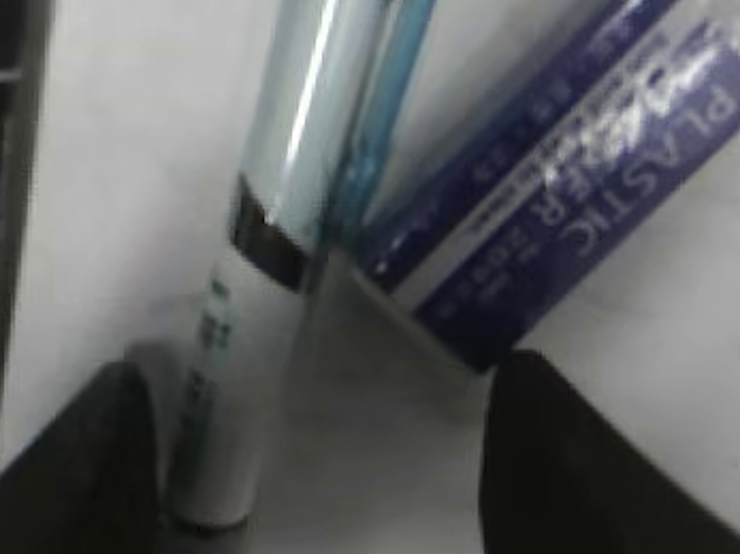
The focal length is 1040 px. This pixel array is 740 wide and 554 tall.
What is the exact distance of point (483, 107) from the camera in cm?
10.8

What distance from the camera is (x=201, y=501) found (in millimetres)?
119

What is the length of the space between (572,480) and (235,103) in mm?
51

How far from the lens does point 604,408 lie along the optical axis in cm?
12.6

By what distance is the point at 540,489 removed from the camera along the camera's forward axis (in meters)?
0.10

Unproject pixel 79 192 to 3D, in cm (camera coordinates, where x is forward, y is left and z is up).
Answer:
(11.2, 3.1, 0.9)

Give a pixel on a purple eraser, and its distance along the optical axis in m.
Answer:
(583, 175), 0.104 m

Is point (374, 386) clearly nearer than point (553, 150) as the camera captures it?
No

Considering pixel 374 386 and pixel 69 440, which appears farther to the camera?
pixel 374 386

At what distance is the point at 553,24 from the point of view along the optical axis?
0.355 feet

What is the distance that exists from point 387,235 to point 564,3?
3.0 cm

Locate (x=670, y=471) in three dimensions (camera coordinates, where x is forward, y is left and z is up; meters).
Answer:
(0.130, -0.036, -0.024)

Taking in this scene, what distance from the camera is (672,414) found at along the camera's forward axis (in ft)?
0.42

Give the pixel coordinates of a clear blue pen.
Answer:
(310, 152)

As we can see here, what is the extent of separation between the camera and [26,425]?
12.3 centimetres

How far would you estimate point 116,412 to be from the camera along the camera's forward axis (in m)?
0.10

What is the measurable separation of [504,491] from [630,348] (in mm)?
24

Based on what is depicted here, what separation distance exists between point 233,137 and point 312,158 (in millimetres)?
12
